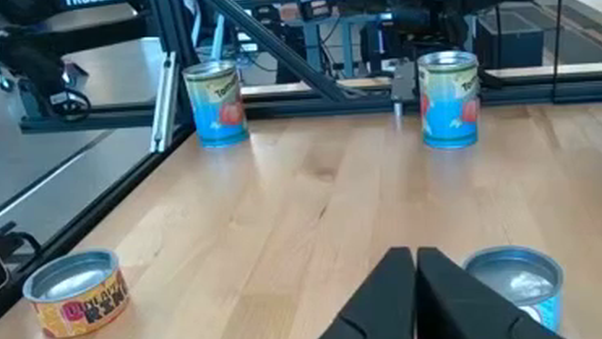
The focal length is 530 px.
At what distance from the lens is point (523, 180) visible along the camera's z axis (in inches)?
19.71

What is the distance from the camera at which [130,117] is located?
862 mm

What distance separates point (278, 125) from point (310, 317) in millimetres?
430

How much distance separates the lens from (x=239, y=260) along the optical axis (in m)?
0.450

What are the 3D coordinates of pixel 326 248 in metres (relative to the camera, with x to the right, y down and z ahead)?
(0.023, 0.068, 0.444)

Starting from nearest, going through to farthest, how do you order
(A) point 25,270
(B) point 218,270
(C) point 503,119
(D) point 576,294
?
(D) point 576,294
(B) point 218,270
(A) point 25,270
(C) point 503,119

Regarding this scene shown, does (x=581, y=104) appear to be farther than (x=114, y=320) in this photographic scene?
Yes

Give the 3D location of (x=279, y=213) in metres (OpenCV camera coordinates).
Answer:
(-0.019, 0.043, 0.518)

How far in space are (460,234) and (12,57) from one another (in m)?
0.698

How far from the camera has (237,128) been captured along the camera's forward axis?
714mm

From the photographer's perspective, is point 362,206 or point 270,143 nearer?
point 362,206

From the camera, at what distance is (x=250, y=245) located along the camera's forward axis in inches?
18.48

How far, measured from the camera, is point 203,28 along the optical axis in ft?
2.599

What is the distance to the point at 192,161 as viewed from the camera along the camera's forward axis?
67.7cm

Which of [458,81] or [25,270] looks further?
[458,81]

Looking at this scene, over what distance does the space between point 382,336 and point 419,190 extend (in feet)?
1.526

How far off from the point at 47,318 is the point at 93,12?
0.594 m

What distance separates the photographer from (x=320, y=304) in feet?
1.246

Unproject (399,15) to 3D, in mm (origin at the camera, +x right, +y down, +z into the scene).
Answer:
(111, -171, 576)

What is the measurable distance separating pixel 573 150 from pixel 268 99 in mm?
464

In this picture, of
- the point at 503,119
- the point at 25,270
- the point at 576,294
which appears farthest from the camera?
the point at 503,119

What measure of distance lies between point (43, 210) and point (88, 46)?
5.163 ft

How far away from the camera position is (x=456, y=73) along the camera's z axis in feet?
1.851
